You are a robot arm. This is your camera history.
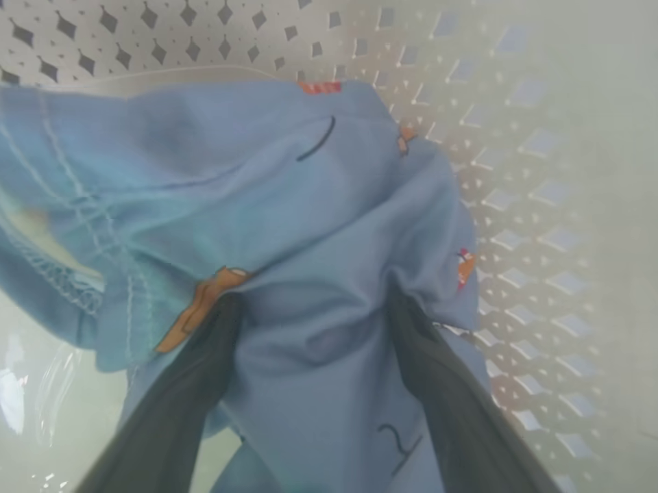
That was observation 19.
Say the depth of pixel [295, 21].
12.0 centimetres.
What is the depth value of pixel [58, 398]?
16.1 centimetres.
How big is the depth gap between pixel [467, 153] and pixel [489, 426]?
4.8 centimetres.
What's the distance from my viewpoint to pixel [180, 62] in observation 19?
14.1 centimetres.
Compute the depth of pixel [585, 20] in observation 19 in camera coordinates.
7.4 centimetres.
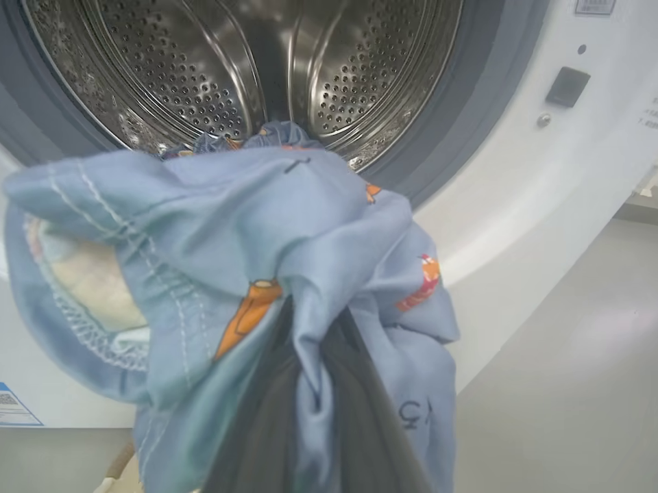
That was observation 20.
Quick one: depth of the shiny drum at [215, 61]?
50.2 centimetres.
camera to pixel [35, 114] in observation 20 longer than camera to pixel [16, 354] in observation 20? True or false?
False.
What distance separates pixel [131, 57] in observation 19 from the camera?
13.1 centimetres.
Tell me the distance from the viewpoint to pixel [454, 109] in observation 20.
22.9 centimetres.
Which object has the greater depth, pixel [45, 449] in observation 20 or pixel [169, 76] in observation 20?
Pixel [169, 76] in observation 20.
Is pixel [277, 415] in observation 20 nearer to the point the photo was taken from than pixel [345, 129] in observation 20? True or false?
True.
